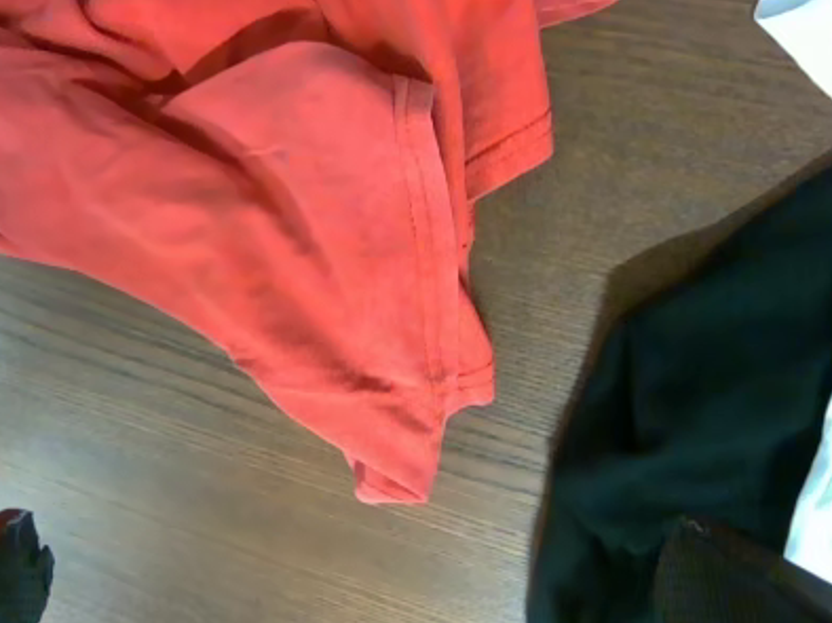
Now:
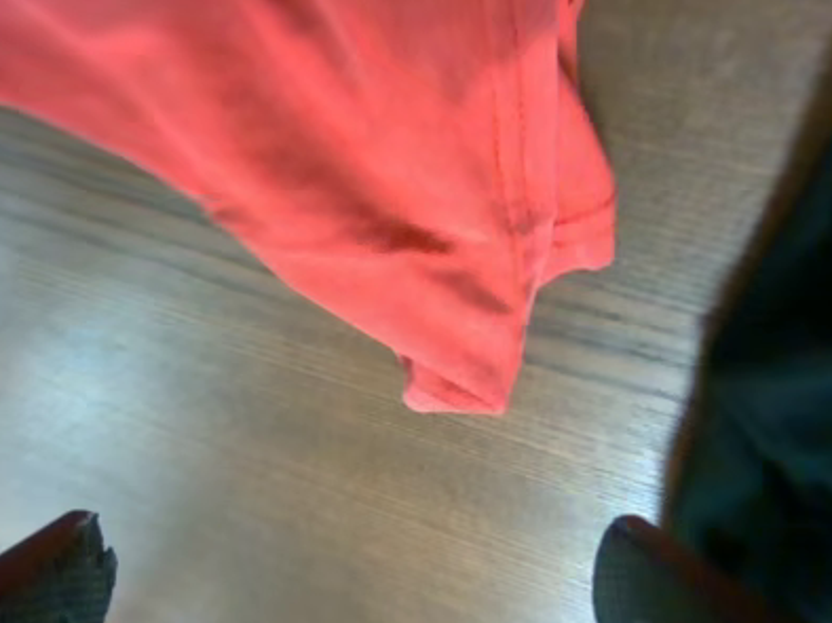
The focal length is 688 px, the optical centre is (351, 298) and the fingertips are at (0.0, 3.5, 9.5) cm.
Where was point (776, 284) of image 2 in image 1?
[587, 417]
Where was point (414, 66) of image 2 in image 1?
[375, 279]
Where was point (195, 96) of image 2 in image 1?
[231, 289]
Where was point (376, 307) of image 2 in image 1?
[343, 428]
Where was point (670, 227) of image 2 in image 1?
[527, 379]
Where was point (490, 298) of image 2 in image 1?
[417, 423]
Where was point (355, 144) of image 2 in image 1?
[335, 323]
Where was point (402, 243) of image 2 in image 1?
[361, 386]
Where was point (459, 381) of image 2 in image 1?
[397, 479]
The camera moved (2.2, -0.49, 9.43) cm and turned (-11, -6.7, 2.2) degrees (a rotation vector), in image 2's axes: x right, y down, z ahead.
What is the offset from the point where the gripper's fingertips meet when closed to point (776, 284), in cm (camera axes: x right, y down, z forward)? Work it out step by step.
Same point in image 1: (587, 417)
Lens distortion: small
With the camera's turn undone = (587, 417) rotated by (11, 6.7, -2.2) degrees = (679, 275)
Disparity in x = 679 - 776 = -97 px
Pixels from centre = 679 - 351 = 328 px
Depth = (focal length · move right - pixels from centre · move ahead) / disparity = (688 · 2.2 - 328 · 9.43) / (-97) = (1513.6 - 3093.04) / (-97) = -1579.44 / (-97) = 16.3 cm
Right of the camera = (x - centre x) · depth / focal length = (776 - 351) · 16.3 / 688 = 10.1 cm
Down from the camera = (y - centre y) · depth / focal length = (284 - 298) · 16.3 / 688 = -0.3 cm
From the fingertips = (right, down, depth) - fingertips = (10.1, -0.3, 16.3) - (0.0, 3.5, 9.5) = (10.1, -3.8, 6.8) cm
Between the fingers? no
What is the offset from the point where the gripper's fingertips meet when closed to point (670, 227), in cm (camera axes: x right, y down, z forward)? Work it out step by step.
Same point in image 1: (527, 379)
Lens distortion: small
With the camera's turn undone = (527, 379) rotated by (11, 6.7, -2.2) degrees = (616, 238)
Disparity in x = 616 - 670 = -54 px
Pixels from centre = 616 - 351 = 265 px
Depth = (focal length · move right - pixels from centre · move ahead) / disparity = (688 · 2.2 - 265 · 9.43) / (-54) = (1513.6 - 2498.95) / (-54) = -985.35 / (-54) = 18.2 cm
Right of the camera = (x - centre x) · depth / focal length = (670 - 351) · 18.2 / 688 = 8.4 cm
Down from the camera = (y - centre y) · depth / focal length = (227 - 298) · 18.2 / 688 = -1.9 cm
From the fingertips = (right, down, depth) - fingertips = (8.4, -1.9, 18.2) - (0.0, 3.5, 9.5) = (8.4, -5.4, 8.7) cm
Between the fingers? no
